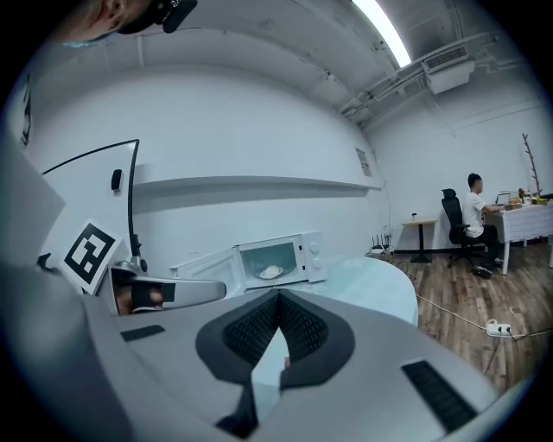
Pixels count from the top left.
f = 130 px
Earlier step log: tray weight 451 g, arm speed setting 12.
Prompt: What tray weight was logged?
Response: The logged tray weight was 451 g.

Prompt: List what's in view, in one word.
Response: Microwave, gripper, table, chair, man, marker, light

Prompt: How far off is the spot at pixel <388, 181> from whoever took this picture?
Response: 2.31 m or so.

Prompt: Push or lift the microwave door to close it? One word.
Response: Push

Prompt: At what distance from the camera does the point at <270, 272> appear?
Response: That's 0.67 m.

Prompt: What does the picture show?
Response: A fisheye view over a gripper shows a small open white microwave on a table, with a man sitting at a desk in the background.

